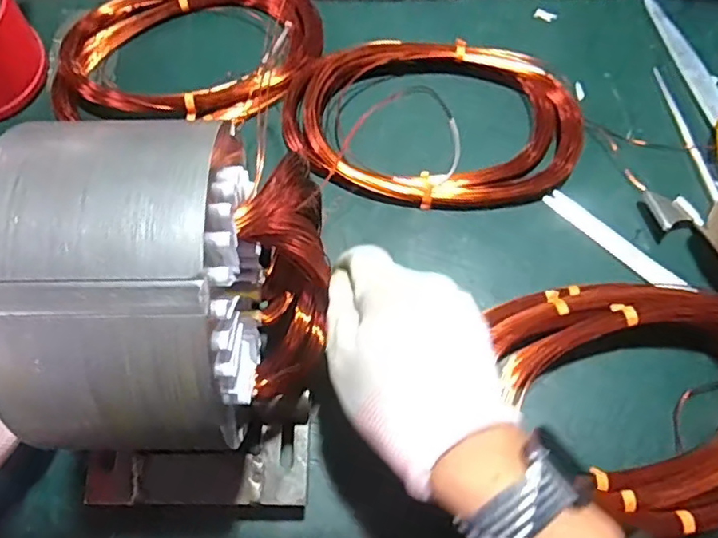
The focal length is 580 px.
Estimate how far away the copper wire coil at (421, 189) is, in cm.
43.8
